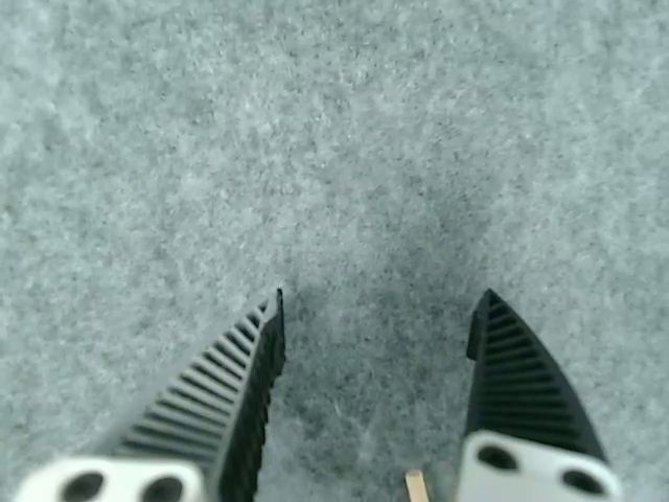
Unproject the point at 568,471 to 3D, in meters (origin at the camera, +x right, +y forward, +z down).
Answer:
(0.035, 0.071, 0.033)

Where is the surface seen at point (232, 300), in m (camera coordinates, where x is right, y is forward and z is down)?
(-0.028, 0.132, 0.013)

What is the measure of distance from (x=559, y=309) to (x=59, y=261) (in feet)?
0.498

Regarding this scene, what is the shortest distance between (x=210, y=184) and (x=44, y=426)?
0.076m

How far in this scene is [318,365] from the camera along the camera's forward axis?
14.0cm

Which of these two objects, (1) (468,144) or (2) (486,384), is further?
(1) (468,144)

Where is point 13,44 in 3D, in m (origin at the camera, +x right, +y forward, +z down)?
(-0.077, 0.112, -0.050)

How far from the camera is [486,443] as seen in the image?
0.246ft

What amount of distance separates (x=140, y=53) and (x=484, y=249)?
0.112 m

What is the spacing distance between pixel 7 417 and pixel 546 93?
17.9 cm

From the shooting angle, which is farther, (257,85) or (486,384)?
(257,85)

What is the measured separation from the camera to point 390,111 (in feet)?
0.452

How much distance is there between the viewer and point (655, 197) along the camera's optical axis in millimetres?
166

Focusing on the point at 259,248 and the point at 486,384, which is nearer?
the point at 486,384

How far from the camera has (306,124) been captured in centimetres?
13.2

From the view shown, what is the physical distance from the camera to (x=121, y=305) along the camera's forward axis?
124mm

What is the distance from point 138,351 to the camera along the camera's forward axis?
0.416 ft

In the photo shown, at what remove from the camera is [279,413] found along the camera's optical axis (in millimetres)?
138

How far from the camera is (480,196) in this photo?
147 millimetres

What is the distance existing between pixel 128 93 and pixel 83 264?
0.147ft

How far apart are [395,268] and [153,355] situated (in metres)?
0.073
